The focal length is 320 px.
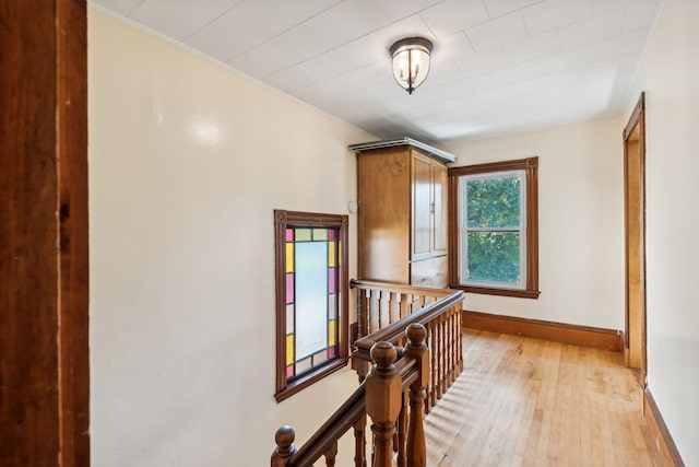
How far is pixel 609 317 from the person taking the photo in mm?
3416

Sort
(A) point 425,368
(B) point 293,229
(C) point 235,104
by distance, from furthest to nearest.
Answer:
(B) point 293,229
(C) point 235,104
(A) point 425,368

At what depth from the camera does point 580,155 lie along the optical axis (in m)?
3.57

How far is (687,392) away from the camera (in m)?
1.41

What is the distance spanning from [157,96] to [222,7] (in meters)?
0.66

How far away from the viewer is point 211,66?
7.41 ft

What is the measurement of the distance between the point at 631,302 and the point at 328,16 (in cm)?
345

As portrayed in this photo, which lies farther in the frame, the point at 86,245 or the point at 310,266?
the point at 310,266

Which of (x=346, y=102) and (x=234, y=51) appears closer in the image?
(x=234, y=51)

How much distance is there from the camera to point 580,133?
356 cm

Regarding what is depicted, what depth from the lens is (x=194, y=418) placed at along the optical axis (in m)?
2.16

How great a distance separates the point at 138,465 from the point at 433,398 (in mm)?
1897

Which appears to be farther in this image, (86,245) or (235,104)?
(235,104)

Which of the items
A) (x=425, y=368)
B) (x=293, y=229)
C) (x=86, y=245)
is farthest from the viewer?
(x=293, y=229)

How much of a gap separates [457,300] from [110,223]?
245cm

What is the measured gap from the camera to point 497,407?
7.63 feet

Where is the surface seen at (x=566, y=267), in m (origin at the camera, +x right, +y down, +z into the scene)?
(2.46, 0.38, 3.67)

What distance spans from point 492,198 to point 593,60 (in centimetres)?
204

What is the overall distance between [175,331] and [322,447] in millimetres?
1353

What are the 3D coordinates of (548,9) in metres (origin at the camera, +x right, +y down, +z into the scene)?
(1.08, -1.21, 1.75)

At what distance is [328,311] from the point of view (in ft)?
11.0

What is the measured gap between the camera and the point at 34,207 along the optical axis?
376mm

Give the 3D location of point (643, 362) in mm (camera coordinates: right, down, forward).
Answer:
(1976, 865, 2176)
